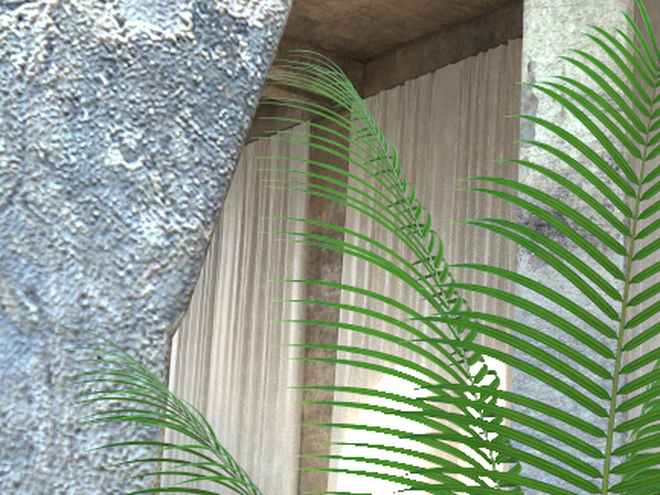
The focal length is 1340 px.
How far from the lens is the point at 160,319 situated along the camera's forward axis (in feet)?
4.46

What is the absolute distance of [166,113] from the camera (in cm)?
140

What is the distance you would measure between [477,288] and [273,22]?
3.06 feet

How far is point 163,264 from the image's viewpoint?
1372mm

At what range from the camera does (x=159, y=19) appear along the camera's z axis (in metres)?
1.42

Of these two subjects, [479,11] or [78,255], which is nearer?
[78,255]

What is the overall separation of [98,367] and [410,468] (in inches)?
24.4

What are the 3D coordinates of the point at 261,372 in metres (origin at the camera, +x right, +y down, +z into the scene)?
(-1.10, 2.00, 21.35)

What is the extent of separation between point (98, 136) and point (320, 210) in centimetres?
1974

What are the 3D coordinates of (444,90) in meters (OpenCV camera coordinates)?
(1.61, -2.20, 18.93)

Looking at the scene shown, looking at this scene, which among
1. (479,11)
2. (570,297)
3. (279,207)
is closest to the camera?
(570,297)

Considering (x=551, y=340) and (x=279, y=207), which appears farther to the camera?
(x=279, y=207)

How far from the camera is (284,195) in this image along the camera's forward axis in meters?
21.7

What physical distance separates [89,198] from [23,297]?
0.41 ft

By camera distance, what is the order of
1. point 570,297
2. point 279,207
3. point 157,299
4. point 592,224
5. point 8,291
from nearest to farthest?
point 592,224, point 8,291, point 157,299, point 570,297, point 279,207

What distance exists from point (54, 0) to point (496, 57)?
17.2 m

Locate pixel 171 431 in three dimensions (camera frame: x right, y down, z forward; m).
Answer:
(-2.75, 3.20, 23.12)

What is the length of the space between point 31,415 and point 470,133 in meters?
17.2

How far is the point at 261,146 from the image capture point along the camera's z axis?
22.5 meters

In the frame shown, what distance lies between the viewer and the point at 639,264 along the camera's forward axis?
15.5m

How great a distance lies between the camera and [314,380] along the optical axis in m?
20.4

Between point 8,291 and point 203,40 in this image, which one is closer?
point 8,291

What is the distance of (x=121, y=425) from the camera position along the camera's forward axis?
51.7 inches
